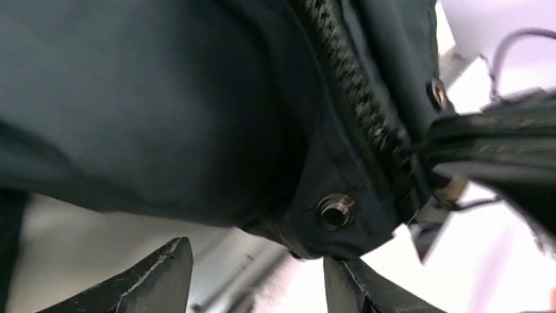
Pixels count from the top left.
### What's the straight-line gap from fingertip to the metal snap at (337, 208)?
4.6 cm

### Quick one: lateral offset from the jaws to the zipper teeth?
right by 3.4 cm

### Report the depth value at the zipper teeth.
10.4 cm

